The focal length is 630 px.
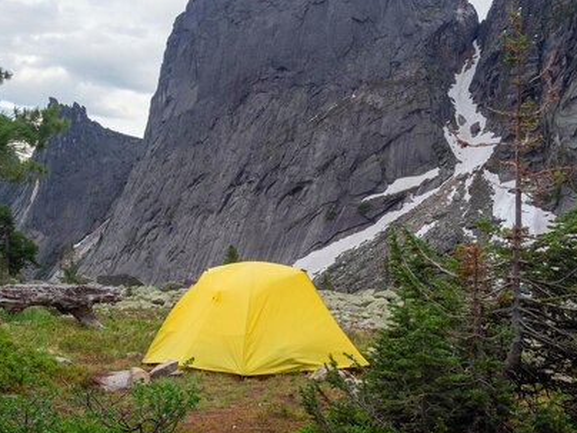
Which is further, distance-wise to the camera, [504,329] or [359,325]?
[359,325]

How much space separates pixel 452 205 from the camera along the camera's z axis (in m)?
79.8

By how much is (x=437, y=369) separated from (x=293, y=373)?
625 cm

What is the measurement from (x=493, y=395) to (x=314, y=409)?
212cm

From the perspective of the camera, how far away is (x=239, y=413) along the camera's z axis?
385 inches

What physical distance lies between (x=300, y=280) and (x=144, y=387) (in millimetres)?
6769

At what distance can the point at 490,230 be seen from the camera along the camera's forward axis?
7.17m

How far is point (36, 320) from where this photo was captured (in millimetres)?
16271

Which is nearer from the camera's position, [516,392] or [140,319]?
[516,392]

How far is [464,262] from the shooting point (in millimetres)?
7094

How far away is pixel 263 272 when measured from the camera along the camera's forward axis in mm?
13491

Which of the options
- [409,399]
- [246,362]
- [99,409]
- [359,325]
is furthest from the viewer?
[359,325]

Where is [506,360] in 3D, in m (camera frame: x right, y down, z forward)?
(2.47, 1.65, 7.42)

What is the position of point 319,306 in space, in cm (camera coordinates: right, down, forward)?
(65, 194, 1367)

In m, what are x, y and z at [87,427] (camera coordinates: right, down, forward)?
(-2.23, 2.35, 6.81)

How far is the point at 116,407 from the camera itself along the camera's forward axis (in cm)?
871

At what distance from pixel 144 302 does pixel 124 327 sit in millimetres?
8402

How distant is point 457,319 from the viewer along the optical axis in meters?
7.21

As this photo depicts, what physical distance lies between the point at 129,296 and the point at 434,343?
77.4 feet

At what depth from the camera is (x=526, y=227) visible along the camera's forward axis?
7204 millimetres

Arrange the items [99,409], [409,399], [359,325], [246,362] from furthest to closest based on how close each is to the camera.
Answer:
[359,325], [246,362], [99,409], [409,399]

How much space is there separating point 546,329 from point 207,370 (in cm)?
689

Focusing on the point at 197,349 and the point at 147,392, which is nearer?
the point at 147,392
